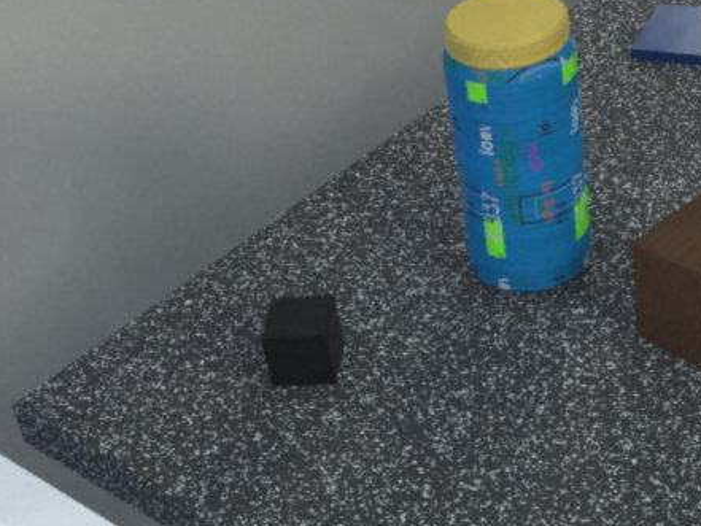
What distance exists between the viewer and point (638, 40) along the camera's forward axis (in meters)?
1.068

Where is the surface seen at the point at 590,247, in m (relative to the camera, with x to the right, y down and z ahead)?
(0.131, -0.009, 0.882)

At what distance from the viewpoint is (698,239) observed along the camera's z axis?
2.594 ft

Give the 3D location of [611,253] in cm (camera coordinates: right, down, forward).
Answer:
(14.4, -0.5, 89.5)

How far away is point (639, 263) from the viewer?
801 mm

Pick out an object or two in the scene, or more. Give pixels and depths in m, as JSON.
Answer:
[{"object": "tile", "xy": [690, 35], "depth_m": 1.063}, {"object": "block", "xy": [302, 340], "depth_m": 0.823}, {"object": "jar", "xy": [518, 139], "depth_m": 0.813}]

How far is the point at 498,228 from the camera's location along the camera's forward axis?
2.787 ft

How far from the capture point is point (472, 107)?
0.812m

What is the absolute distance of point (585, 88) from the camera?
3.425 ft

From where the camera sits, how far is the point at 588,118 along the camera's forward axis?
1.013 metres

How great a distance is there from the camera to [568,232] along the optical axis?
0.854m
